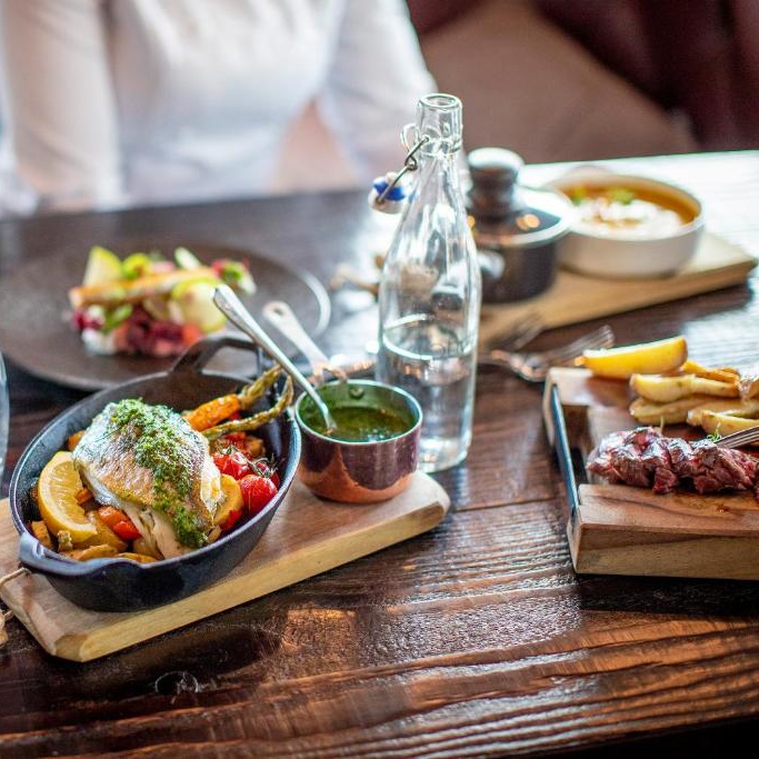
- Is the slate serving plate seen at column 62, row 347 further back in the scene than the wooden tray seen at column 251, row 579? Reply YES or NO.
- YES.
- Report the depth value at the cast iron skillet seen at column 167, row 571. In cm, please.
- 95.8 cm.
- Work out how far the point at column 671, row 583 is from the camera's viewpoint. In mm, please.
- 1039 mm.
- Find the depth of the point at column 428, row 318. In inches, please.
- 46.1 in.
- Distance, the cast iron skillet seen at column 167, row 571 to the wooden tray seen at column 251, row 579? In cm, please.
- 8.7 cm.
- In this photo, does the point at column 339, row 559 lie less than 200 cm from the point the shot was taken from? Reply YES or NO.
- YES.
